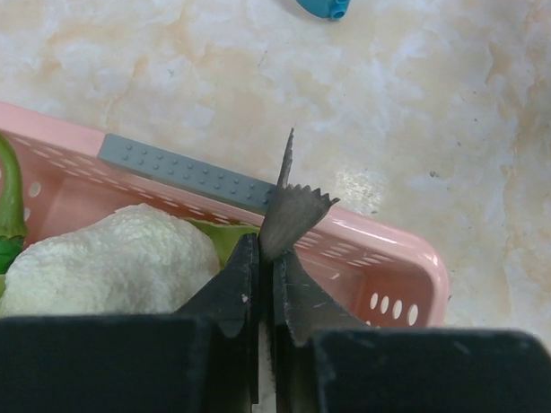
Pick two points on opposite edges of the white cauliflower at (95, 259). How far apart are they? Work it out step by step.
True span ≈ 8.2 cm
Edge pixels: (14, 262), (216, 256)
Span in the image = √((216 − 14)² + (262 − 256)²) = 202 px
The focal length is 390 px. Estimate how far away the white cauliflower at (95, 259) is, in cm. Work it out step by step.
Distance = focal length × true span ÷ span in the image = 390 × 8.2 ÷ 202 = 15.8 cm
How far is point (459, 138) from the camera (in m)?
0.24
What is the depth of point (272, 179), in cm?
23.5
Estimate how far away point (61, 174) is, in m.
0.22
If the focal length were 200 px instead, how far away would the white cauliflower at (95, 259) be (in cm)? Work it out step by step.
Distance = focal length × true span ÷ span in the image = 200 × 8.2 ÷ 202 = 8.1 cm
